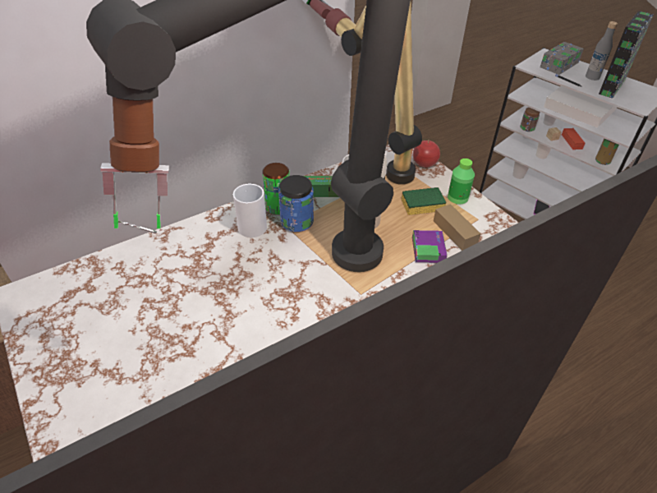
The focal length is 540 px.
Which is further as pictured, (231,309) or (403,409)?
(231,309)

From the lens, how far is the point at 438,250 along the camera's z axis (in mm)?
1250

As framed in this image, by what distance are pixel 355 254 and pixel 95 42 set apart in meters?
0.690

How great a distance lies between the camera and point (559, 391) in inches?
80.36

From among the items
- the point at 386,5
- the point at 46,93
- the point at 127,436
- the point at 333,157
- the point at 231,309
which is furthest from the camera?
the point at 333,157

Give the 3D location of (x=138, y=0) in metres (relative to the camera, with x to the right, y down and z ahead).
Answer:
(-0.461, -0.596, 1.299)

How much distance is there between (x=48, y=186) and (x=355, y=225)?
88.3 cm

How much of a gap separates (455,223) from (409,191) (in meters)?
0.164

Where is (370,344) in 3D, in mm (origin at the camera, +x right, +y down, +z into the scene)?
(60, 139, 761)

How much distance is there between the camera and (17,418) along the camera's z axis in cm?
188.5

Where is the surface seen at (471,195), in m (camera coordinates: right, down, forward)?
(0.385, -0.136, 1.439)

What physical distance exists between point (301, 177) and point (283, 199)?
0.072 m

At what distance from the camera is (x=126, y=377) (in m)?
1.033

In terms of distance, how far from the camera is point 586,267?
1.069 m

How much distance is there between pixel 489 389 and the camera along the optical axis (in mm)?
1220

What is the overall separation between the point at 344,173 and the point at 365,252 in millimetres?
205

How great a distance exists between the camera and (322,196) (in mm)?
1425

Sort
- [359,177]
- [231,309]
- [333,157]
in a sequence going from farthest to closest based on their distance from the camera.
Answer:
[333,157] → [231,309] → [359,177]

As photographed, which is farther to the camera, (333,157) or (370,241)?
(333,157)

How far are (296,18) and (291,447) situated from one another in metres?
1.218

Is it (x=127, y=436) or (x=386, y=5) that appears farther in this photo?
(x=386, y=5)

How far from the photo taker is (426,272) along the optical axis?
29.49 inches

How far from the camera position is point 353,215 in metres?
1.146
